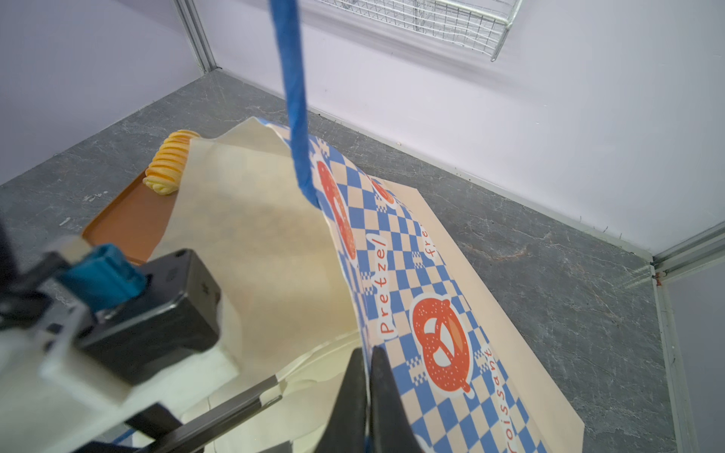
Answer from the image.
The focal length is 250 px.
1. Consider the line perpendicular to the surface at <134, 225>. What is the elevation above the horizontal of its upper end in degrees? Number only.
89
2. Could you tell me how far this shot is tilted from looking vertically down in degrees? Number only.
33
